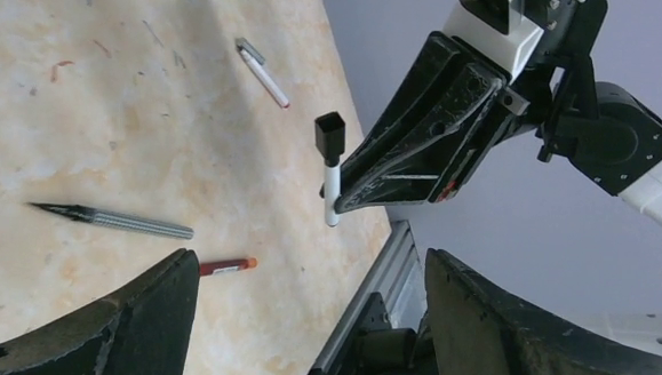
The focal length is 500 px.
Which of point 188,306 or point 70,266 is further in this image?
point 70,266

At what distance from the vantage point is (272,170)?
1.597 feet

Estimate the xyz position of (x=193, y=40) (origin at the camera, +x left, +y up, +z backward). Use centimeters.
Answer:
(11.5, 12.3, -40.9)

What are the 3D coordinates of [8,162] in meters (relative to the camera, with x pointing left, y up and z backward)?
(0.168, 0.013, -0.249)

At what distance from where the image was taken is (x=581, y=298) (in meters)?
0.791

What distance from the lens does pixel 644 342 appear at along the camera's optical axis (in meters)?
0.440

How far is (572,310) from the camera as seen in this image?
0.802 m

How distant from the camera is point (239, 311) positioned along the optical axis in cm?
39.8

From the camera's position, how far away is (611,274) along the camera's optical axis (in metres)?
0.762

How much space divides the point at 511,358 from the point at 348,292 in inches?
20.25

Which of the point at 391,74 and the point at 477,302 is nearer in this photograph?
the point at 477,302

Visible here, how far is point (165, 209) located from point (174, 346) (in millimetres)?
239

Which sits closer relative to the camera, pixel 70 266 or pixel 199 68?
pixel 70 266

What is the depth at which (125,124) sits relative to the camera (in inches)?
12.78

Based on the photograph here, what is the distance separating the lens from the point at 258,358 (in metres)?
0.409

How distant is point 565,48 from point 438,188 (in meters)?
0.119

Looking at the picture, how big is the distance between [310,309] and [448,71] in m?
0.289
